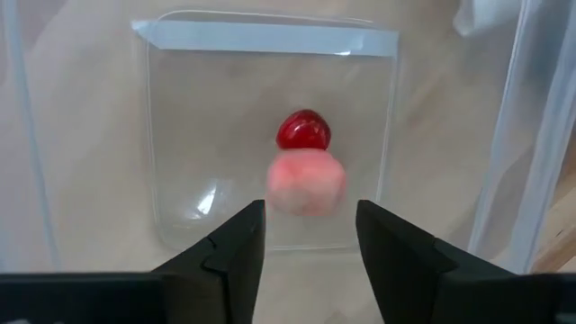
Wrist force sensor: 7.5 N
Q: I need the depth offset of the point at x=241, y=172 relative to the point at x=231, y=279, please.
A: 9.2 cm behind.
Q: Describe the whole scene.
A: Two black gripper fingers reach in from the bottom of the view toward a clear, square plastic container. Inside it are a small, shiny dark red object and a blurry pinkish-red round one, touching in the view. The surface around is pale, with parts of other clear plastic items at the left and right edges.
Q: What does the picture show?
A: A black gripper is over a clear plastic container holding a dark red object and a pinkish-red round object.
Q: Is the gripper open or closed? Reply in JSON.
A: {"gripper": "open"}
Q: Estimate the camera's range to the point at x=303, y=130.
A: It's 13.9 cm away.
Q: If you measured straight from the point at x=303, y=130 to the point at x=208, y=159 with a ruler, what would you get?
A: It's about 5.2 cm.
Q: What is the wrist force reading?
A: 7.5 N
